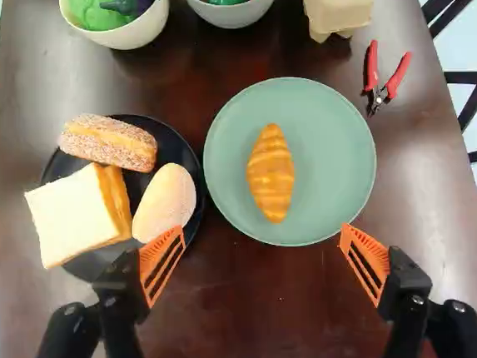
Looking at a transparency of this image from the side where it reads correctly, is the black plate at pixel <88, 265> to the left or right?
left
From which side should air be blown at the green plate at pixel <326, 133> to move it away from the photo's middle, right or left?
left
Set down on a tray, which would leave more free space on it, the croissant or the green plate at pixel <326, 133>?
the croissant
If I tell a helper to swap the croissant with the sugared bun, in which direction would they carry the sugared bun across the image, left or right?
right
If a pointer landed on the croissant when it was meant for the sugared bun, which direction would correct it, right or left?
left
